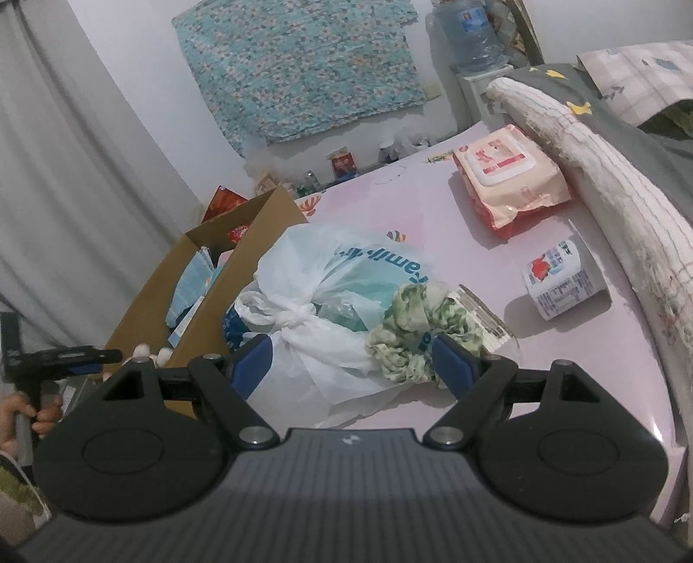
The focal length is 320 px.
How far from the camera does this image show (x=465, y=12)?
3.526ft

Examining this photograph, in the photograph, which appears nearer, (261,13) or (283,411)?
(283,411)

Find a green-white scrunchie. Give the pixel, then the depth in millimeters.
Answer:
(416, 329), 236 millimeters

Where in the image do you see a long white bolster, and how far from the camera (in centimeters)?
[607,182], 21.8 centimeters

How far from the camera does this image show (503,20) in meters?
1.10

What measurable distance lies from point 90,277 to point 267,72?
4.849ft

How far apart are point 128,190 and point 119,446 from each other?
1947mm

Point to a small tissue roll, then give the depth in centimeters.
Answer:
(559,282), 20.9 centimeters

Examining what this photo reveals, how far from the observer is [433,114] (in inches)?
66.19

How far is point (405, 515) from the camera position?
37mm

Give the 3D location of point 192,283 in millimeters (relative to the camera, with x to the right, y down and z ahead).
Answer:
(-298, 25, 568)

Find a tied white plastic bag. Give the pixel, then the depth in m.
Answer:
[321,303], 0.261 m

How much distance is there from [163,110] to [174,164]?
36.4 centimetres

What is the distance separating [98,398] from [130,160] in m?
1.90

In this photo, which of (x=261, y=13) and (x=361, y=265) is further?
(x=261, y=13)

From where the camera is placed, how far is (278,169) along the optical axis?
202.6 cm

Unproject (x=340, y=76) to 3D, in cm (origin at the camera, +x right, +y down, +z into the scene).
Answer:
(-4.8, -108.6, 159.1)

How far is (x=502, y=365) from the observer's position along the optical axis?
8.6cm

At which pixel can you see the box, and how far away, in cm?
(230,277), 36.5 cm

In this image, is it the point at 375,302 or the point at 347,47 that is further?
the point at 347,47

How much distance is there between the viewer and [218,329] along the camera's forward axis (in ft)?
1.08

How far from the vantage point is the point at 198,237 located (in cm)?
62.0

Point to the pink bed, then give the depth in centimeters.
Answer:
(613,361), 17.1 centimeters
